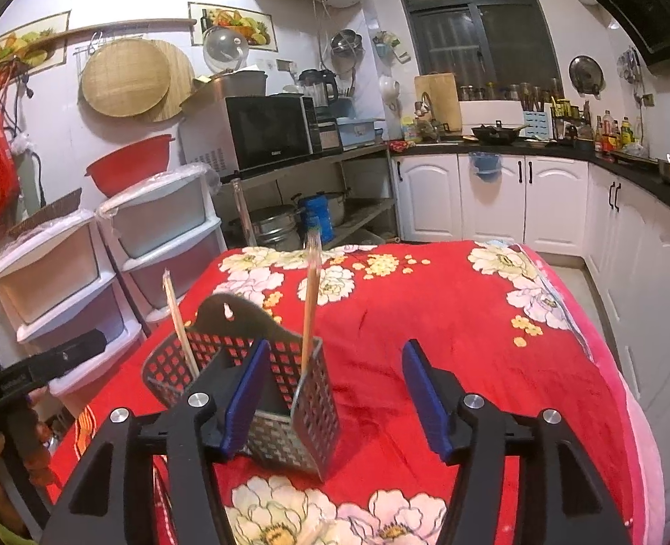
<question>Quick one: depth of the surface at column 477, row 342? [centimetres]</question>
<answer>31.4 cm</answer>
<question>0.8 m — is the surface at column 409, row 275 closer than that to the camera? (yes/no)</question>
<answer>yes</answer>
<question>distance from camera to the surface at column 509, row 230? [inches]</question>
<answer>57.0 in</answer>
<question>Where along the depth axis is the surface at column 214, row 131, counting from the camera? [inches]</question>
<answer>30.6 in</answer>
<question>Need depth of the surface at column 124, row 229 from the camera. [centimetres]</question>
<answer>55.3 cm</answer>
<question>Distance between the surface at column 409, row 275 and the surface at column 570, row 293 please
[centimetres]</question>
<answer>29.7 cm</answer>
